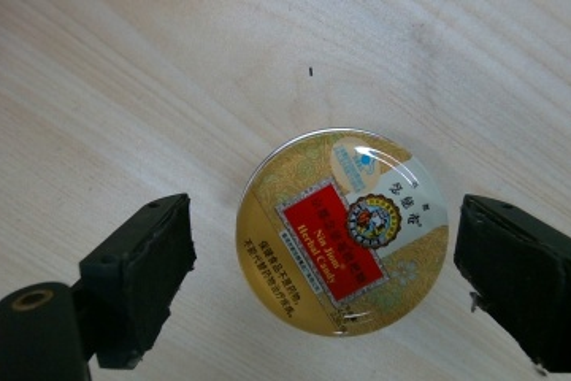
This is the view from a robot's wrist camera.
- object width the round gold tin at (341, 230): 2.7 inches.
- depth of the round gold tin at (341, 230): 4.4 inches.
